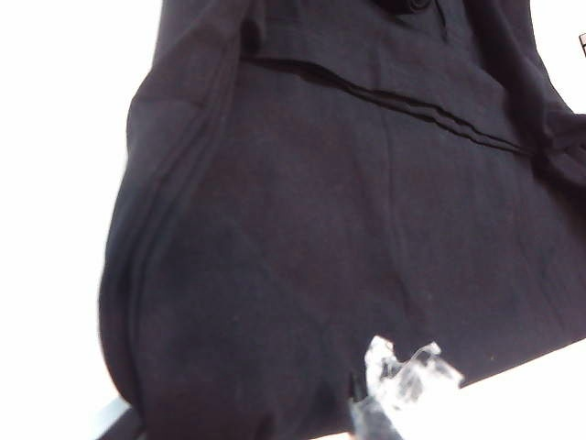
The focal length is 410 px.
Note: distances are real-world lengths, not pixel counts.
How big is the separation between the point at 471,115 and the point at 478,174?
0.149 feet

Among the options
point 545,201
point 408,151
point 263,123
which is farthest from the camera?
point 545,201

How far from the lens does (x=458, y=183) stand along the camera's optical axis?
301mm

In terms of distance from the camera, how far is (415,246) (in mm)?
257

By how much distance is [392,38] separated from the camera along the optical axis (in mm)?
277

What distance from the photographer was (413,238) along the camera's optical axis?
258 millimetres

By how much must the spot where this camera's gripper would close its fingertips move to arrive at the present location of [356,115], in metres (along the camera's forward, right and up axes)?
(0.159, 0.043, 0.103)

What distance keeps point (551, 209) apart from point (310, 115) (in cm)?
26.6

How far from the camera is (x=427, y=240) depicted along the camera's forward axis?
267 mm

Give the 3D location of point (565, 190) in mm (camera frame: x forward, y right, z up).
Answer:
(390, 247, 29)

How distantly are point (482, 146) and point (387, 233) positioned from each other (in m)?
0.143

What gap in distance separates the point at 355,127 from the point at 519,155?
0.189 meters

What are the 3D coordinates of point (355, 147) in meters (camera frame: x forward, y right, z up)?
(0.246, 0.033, 0.044)

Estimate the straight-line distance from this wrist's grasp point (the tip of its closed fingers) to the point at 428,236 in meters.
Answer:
0.198

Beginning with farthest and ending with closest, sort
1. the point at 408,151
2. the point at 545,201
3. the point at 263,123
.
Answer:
the point at 545,201 → the point at 408,151 → the point at 263,123

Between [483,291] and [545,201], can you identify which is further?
[545,201]

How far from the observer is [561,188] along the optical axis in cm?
38.9

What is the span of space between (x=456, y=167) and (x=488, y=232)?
0.181 feet

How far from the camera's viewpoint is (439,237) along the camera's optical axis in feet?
0.904

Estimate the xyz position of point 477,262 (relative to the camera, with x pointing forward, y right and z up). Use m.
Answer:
(0.295, 0.125, -0.029)

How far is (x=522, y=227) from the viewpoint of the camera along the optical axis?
1.121 feet

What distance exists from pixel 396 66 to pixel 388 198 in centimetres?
9.3

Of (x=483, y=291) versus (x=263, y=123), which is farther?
(x=483, y=291)

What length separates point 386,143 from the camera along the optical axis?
0.862 feet

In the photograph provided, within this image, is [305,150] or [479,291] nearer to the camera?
[305,150]
